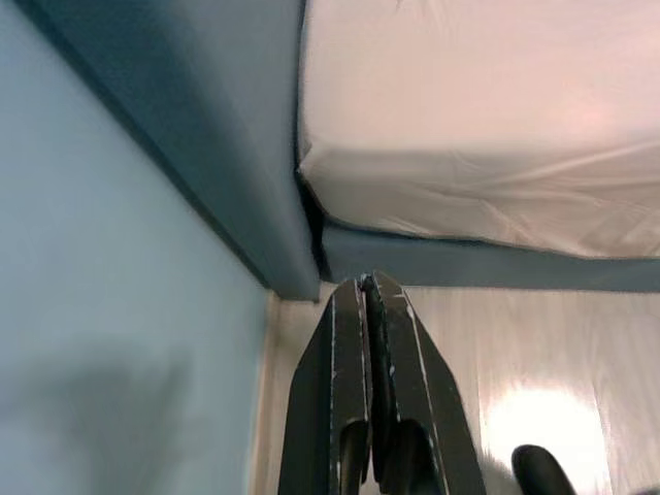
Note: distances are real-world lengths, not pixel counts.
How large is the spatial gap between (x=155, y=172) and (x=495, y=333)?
656mm

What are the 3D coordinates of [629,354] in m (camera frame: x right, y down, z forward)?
(0.553, 0.199, 0.772)

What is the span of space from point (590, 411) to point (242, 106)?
78.0 centimetres

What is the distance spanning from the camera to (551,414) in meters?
0.747

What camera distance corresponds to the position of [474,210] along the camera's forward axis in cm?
51.1

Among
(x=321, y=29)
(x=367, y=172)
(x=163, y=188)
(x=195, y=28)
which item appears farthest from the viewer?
(x=321, y=29)

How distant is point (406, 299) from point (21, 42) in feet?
0.963

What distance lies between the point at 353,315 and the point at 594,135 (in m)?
0.525

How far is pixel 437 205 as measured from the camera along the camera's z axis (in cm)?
52.8

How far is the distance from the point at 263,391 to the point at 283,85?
1.716 ft

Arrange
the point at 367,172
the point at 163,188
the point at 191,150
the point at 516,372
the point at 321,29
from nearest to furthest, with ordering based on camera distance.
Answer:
the point at 191,150
the point at 163,188
the point at 367,172
the point at 321,29
the point at 516,372

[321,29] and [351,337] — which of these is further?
[321,29]

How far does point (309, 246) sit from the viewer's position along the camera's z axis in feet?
2.125

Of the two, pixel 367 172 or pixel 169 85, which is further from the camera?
pixel 367 172

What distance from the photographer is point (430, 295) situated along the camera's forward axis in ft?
2.681

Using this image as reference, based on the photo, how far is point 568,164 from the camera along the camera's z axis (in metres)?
0.495

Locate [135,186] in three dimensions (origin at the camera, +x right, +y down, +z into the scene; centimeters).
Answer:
(-17.5, -5.4, 36.5)

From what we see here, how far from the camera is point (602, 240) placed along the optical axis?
20.06 inches

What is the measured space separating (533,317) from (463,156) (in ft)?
1.488

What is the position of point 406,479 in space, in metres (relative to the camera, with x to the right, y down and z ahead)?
(0.012, 0.038, 0.067)

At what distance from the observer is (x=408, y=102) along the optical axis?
19.71 inches

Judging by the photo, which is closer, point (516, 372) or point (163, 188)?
point (163, 188)

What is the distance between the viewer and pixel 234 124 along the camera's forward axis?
0.343 m
